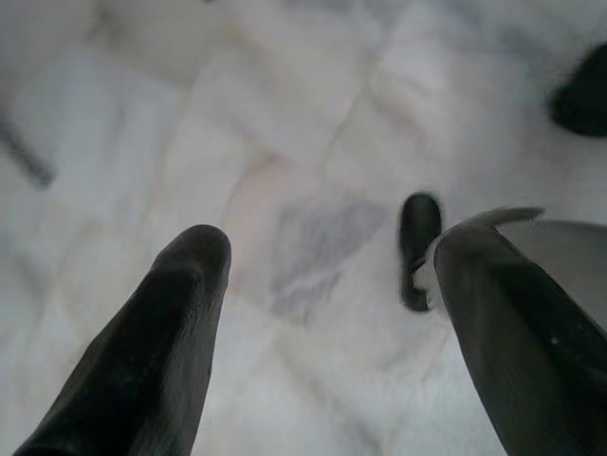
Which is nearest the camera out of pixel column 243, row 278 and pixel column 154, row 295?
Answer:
Pixel column 154, row 295
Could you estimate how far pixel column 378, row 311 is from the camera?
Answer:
0.599 m
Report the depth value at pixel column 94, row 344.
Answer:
0.061 m
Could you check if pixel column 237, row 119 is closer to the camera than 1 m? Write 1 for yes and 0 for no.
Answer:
1
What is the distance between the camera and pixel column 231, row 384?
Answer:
0.625 m
